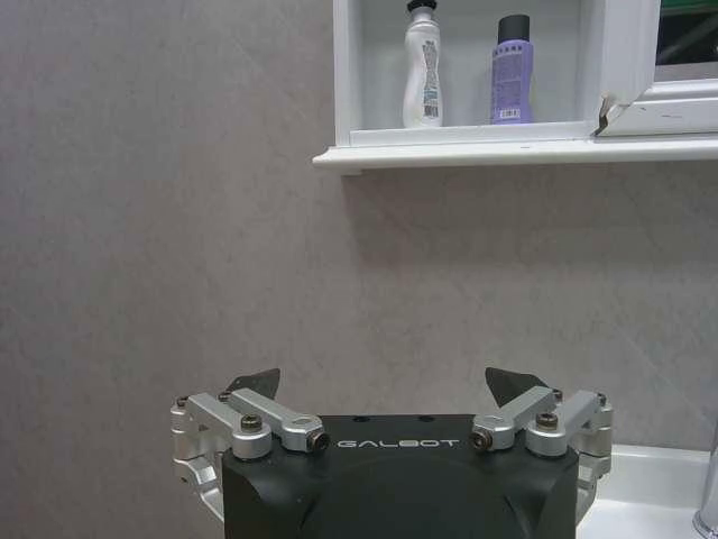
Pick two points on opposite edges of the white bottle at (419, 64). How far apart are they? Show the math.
True size ≈ 3.5 cm
Opposite edges: (407, 64), (439, 64)
Size in the image = 439 - 407 = 32 px
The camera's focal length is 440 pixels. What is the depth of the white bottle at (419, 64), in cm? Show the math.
Distance from the camera = focal length × true size / size in the image = 440 × 3.5 / 32 = 48.1 cm
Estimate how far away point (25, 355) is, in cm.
73.4
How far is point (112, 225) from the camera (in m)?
0.671
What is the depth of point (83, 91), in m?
0.647
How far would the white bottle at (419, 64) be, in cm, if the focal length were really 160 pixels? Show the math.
Distance from the camera = focal length × true size / size in the image = 160 × 3.5 / 32 = 17.5 cm
